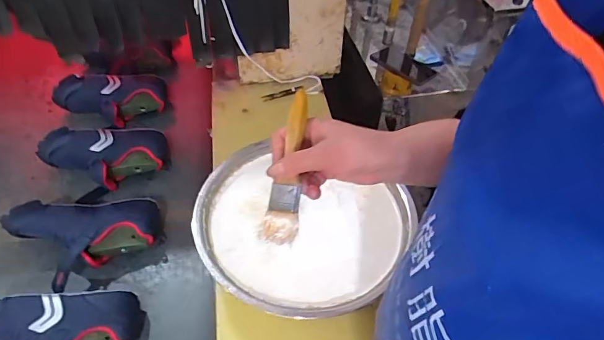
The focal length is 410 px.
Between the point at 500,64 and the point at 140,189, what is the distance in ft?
2.53

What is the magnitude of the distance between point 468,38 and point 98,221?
110.5 cm

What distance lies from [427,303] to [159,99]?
35.78 inches

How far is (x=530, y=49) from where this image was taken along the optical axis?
19.1cm

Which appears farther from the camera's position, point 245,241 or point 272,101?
point 272,101

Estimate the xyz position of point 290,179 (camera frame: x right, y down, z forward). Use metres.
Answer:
(-0.012, 0.009, 0.404)

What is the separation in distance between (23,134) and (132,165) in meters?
0.33

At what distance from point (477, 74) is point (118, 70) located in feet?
3.30

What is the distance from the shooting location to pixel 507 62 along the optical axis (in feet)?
0.68

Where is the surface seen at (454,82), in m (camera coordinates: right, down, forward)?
(0.417, -0.239, 1.138)

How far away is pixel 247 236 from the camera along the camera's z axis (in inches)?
24.99

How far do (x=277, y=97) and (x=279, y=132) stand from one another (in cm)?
57.2

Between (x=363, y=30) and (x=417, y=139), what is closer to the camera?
(x=417, y=139)

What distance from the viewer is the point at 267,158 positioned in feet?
2.44

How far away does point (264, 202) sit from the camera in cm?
67.2

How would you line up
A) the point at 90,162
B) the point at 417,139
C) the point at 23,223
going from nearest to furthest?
1. the point at 417,139
2. the point at 23,223
3. the point at 90,162

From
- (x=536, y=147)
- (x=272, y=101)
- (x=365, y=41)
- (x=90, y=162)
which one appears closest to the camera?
(x=536, y=147)

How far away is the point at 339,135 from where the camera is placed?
16.28 inches

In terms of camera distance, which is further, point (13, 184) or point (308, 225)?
point (13, 184)

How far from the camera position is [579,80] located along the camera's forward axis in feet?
0.54

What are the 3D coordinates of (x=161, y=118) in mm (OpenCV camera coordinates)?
(-355, -130, 1021)

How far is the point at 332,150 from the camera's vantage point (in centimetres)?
40.4

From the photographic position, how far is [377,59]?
1135 millimetres
